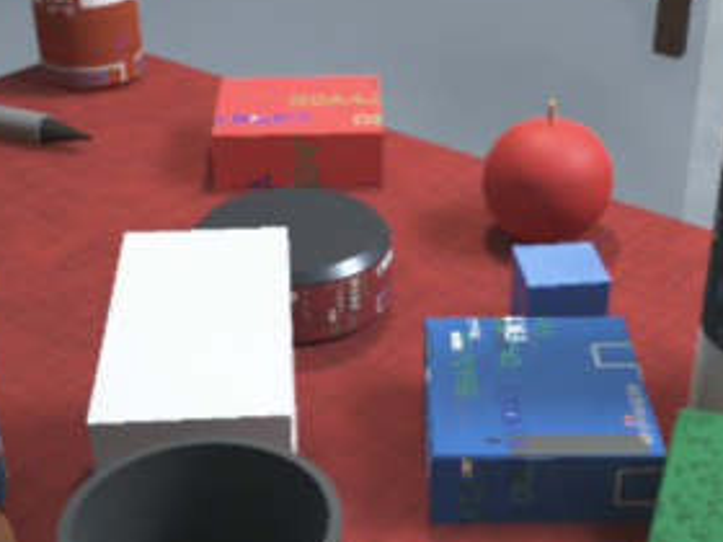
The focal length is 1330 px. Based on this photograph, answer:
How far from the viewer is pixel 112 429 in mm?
370

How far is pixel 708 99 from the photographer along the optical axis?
69.18 inches

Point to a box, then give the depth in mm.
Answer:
(538, 421), 442 mm

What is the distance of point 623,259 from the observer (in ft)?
1.968

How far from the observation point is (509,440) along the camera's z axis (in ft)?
1.420

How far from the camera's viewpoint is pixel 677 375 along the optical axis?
0.517 meters

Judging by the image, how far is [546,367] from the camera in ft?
1.543

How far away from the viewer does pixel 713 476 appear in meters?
0.413

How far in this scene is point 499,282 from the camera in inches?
22.95
